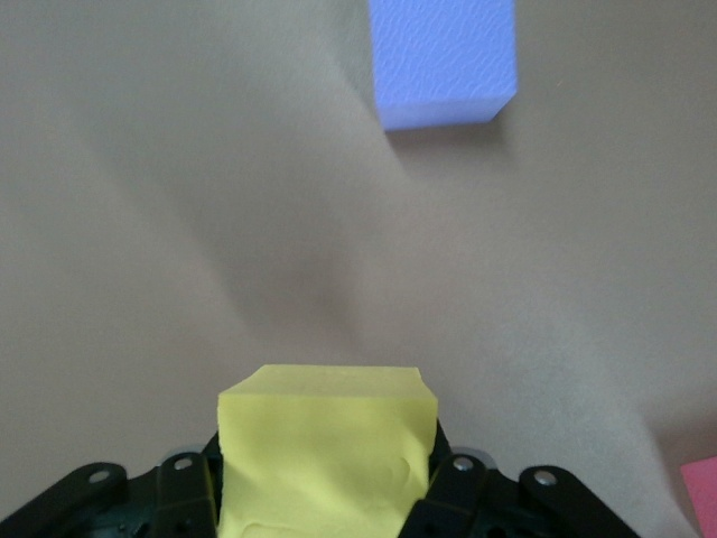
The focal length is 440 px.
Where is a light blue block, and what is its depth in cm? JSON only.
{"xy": [444, 53], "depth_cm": 18.9}
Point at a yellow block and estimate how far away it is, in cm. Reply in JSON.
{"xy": [327, 445], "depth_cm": 12.2}
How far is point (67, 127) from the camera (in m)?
0.27
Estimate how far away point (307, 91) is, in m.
0.25
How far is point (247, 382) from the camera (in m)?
0.14
